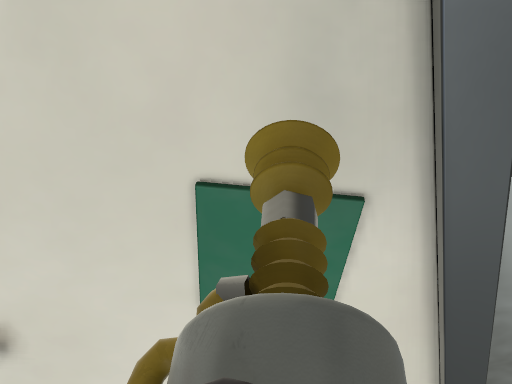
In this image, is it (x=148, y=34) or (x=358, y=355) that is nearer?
(x=358, y=355)

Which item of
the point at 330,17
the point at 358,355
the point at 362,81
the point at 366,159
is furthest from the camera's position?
the point at 366,159

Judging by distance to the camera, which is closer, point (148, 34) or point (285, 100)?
point (148, 34)

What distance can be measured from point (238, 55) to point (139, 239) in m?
0.187

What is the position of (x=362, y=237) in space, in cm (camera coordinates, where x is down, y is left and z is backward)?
(3.5, -8.2, -36.4)

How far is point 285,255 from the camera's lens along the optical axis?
94 mm

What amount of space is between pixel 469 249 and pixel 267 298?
0.988 feet

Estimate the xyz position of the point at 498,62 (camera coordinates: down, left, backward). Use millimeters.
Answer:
(-64, -120, -234)

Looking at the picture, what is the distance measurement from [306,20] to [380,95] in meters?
0.064

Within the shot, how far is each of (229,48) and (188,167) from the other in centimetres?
9.5

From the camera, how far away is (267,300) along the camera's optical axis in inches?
2.79

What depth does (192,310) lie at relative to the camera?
45.5 cm

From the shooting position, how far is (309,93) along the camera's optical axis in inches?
11.01

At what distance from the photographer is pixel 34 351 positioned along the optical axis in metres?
0.540

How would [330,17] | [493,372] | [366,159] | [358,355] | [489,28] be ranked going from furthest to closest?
[493,372] > [366,159] > [330,17] > [489,28] > [358,355]

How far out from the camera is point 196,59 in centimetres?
26.9

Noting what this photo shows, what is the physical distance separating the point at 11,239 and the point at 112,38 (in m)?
0.222

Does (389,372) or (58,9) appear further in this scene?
(58,9)

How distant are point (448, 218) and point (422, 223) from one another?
37 mm

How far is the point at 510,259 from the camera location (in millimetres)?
428

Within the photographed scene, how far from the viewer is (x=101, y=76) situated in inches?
11.09

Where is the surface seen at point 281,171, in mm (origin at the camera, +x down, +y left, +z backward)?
(-5, -6, -108)

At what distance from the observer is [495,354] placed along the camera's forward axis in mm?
545
